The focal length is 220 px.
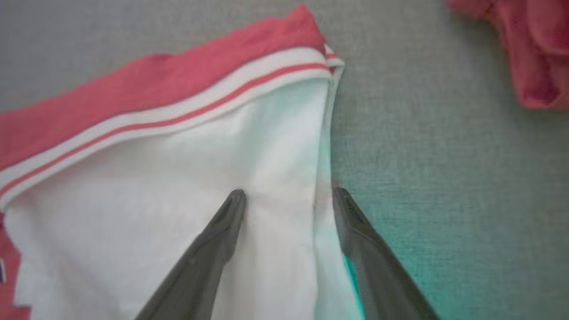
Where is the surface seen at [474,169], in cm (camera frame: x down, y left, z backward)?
(-0.4, -8.6, -9.7)

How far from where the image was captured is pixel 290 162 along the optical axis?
0.327 feet

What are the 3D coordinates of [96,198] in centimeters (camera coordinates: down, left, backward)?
(1.1, 9.5, -10.9)

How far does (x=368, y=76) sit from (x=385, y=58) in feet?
0.044

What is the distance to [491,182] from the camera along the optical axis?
0.095 meters

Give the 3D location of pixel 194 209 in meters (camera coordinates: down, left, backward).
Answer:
(0.015, 0.043, -0.105)

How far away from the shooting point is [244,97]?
9.7 cm

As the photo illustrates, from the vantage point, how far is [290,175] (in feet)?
0.327

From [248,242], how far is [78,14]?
22.0 centimetres

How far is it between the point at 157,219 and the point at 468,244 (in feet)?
0.467

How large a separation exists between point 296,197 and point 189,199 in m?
0.052

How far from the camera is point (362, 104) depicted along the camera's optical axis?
0.357 feet

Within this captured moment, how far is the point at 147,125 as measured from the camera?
0.330ft

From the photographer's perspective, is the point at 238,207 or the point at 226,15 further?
the point at 226,15

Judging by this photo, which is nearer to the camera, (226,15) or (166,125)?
(166,125)

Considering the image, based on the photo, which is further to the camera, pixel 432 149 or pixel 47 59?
pixel 47 59

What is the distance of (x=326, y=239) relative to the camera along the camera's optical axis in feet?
0.315

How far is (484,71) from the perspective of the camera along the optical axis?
0.104 m

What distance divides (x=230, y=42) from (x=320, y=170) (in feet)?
0.257

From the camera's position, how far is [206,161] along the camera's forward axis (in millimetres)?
102

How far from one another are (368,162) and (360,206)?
0.021 m
